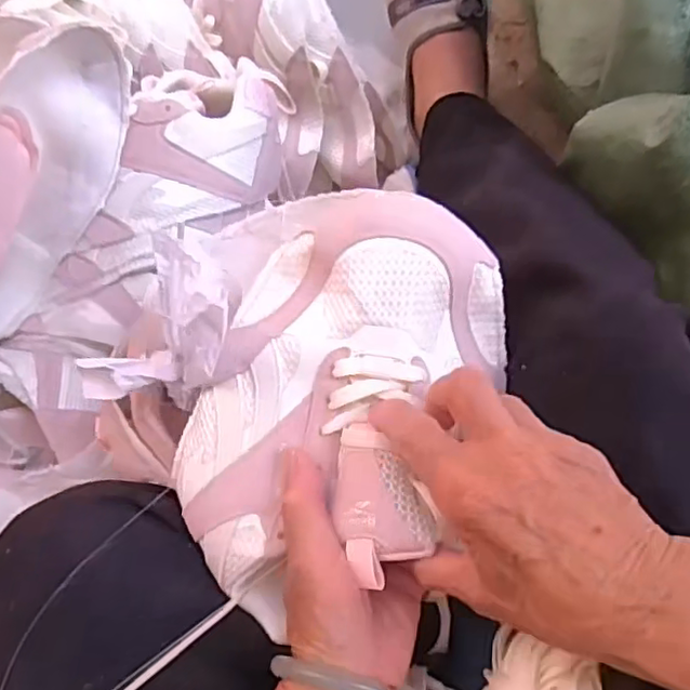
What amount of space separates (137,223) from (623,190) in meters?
0.335

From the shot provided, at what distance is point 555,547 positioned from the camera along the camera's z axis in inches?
9.40

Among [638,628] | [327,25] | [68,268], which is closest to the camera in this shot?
[638,628]

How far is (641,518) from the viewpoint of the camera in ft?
0.813

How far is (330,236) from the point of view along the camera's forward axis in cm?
33.1

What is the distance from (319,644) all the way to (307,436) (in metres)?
0.099

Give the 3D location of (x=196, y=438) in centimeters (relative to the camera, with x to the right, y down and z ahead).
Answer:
(-7.6, 5.0, 33.4)

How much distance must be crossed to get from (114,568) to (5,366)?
225 millimetres

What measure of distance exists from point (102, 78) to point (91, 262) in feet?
0.400

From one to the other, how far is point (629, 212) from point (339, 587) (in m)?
0.349

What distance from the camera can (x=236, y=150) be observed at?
0.501 m

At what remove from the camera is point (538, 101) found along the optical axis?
75.3 centimetres

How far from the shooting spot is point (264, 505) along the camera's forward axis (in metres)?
0.320

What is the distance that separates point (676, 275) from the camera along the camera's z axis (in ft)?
1.588

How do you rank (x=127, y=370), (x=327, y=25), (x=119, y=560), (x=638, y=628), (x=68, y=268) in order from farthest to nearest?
(x=327, y=25) > (x=68, y=268) > (x=127, y=370) > (x=119, y=560) > (x=638, y=628)

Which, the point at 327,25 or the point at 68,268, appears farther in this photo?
the point at 327,25

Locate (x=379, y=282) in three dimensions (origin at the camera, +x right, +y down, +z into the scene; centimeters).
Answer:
(1.6, -2.7, 32.5)

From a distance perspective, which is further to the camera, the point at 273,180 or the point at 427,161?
the point at 427,161

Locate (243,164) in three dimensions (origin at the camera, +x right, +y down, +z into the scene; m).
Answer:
(-0.074, -0.126, 0.506)

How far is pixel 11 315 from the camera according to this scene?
505mm

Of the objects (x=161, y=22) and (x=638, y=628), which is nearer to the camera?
(x=638, y=628)

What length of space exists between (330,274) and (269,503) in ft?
0.381

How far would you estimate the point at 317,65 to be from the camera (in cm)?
60.9
